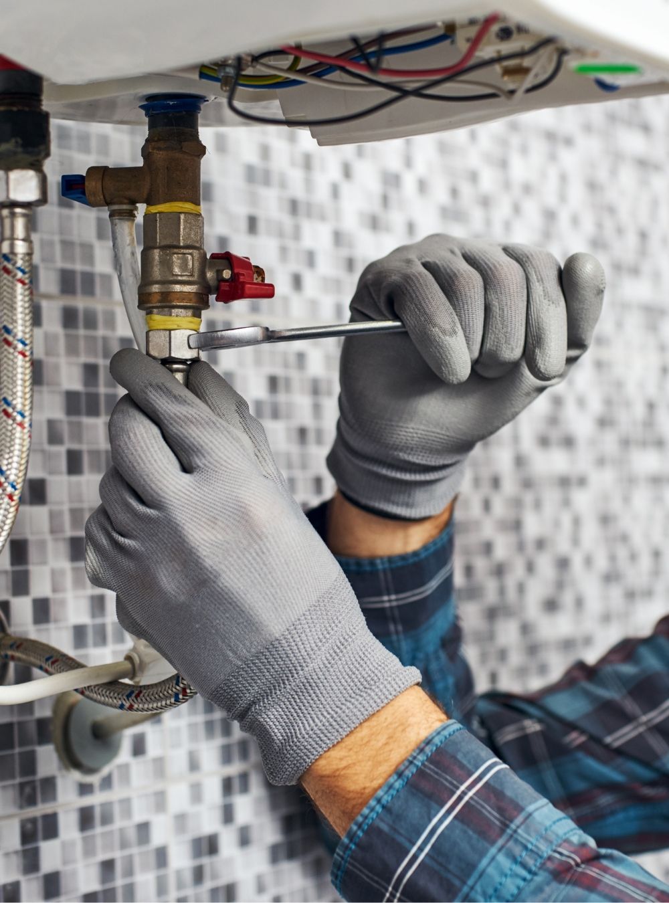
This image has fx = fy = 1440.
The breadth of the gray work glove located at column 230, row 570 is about 11.1 cm.
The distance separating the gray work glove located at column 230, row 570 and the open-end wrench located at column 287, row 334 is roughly 13.6 cm.
